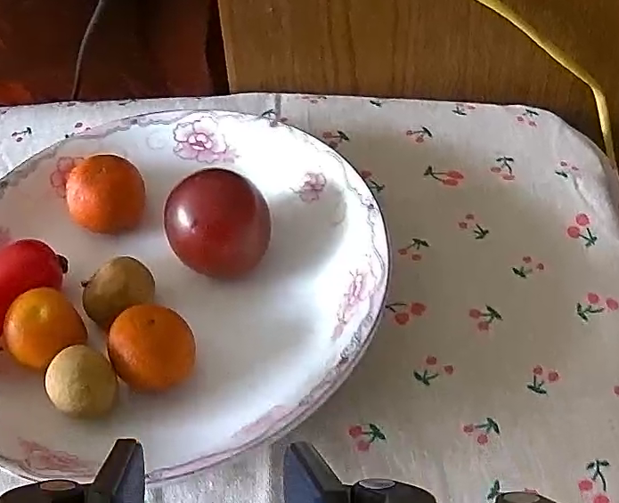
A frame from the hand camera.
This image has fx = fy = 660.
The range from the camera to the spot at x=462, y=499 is 20.1 centimeters.
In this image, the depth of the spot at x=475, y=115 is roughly 32.2 centimeters.
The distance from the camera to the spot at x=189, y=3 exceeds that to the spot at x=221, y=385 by 22.2 centimeters.
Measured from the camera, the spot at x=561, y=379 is 22.8 centimeters away.
